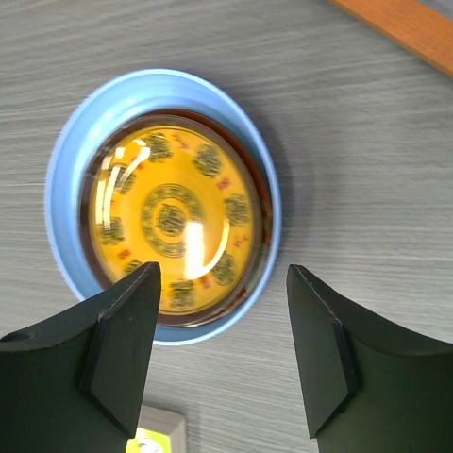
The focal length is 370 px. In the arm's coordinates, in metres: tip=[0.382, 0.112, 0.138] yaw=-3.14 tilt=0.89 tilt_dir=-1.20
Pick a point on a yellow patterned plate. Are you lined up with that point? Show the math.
Yellow patterned plate: at (169, 197)
Where the gripper would land, going straight down: (292, 242)
Gap right in the picture ≈ -0.087 m
Gap up in the picture ≈ 0.031 m
Picture right, in the arm's axes = (cos(yaw), sin(yaw)) = (cos(-3.14), sin(-3.14)) = (-1.000, -0.002)
Picture up, in the arm's axes = (-sin(yaw), cos(yaw)) = (0.002, -1.000)
Move = gap right × picture right + gap up × picture up = -0.087 × (-1.000, -0.002) + 0.031 × (0.002, -1.000) = (0.087, -0.031) m
Goal = tip + move = (0.382, 0.112) + (0.087, -0.031) = (0.469, 0.081) m
Distance to move = √(0.087² + (-0.031)²) = 0.092 m
Lined up (within 0.02 m)? 0.092 ≥ 0.02, so no
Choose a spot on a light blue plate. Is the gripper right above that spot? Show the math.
Light blue plate: at (138, 93)
Where the gripper would land, going straight down: (292, 242)
Gap right in the picture ≈ -0.110 m
Gap up in the picture ≈ 0.106 m
Picture right, in the arm's axes = (cos(yaw), sin(yaw)) = (cos(-3.14), sin(-3.14)) = (-1.000, -0.002)
Picture up, in the arm's axes = (-sin(yaw), cos(yaw)) = (0.002, -1.000)
Move = gap right × picture right + gap up × picture up = -0.110 × (-1.000, -0.002) + 0.106 × (0.002, -1.000) = (0.110, -0.106) m
Goal = tip + move = (0.382, 0.112) + (0.110, -0.106) = (0.492, 0.006) m
Distance to move = √(0.110² + (-0.106)²) = 0.153 m
Lined up (within 0.02 m)? 0.153 ≥ 0.02, so no
